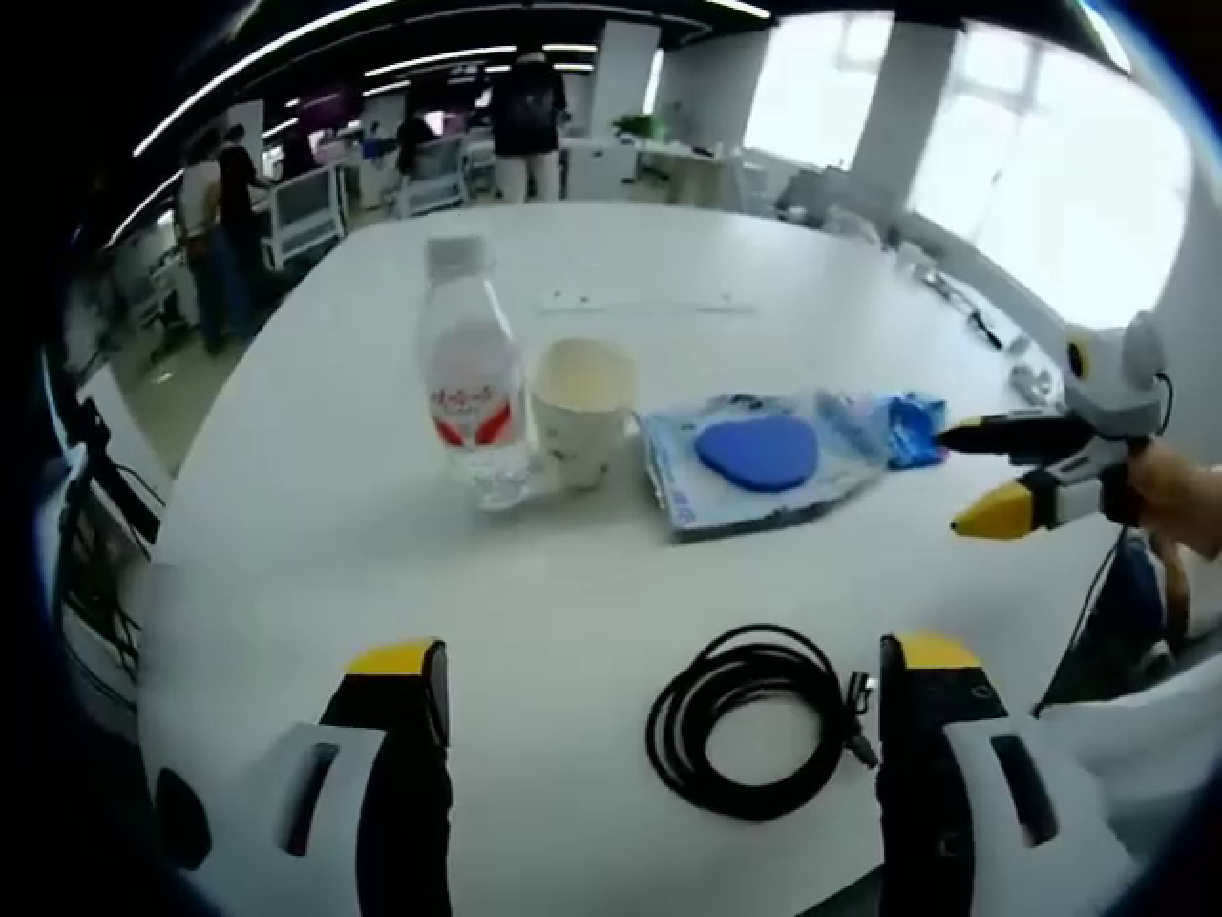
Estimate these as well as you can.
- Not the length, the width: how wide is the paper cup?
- Approx. 5.5 cm
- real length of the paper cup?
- Approx. 9.4 cm
